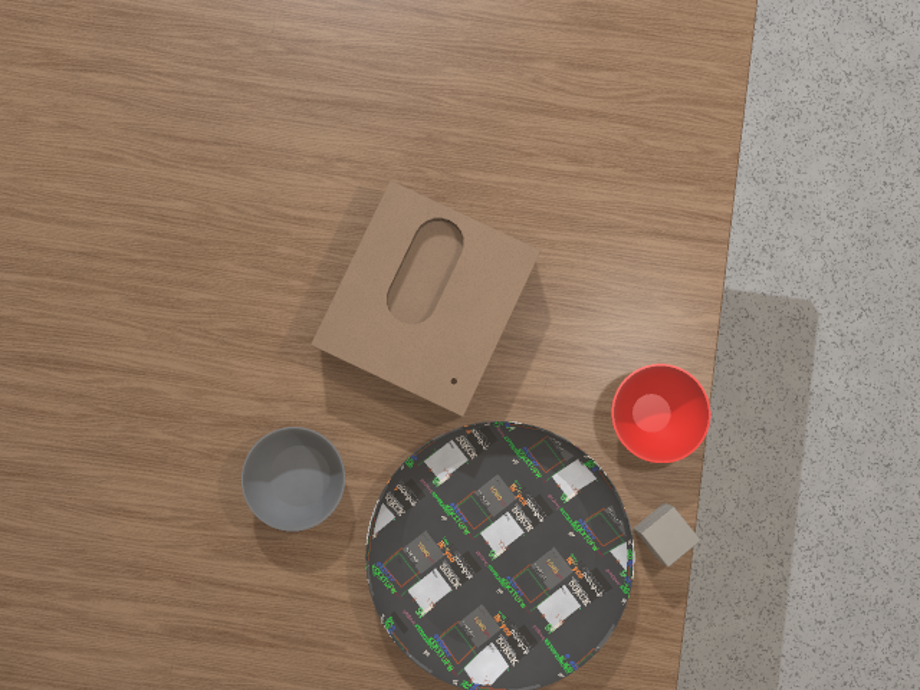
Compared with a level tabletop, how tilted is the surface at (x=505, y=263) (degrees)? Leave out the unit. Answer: 0
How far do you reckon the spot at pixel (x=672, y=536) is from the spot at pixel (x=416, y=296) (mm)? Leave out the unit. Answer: 351
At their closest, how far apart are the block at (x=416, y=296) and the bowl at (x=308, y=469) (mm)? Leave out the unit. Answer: 76
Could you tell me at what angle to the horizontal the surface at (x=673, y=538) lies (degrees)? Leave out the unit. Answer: 0
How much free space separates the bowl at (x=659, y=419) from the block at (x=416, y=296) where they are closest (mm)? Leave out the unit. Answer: 129
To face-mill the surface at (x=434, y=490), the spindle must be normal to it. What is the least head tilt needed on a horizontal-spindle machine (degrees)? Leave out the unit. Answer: 89
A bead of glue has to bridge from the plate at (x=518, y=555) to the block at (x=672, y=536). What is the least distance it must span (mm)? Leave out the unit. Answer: 8
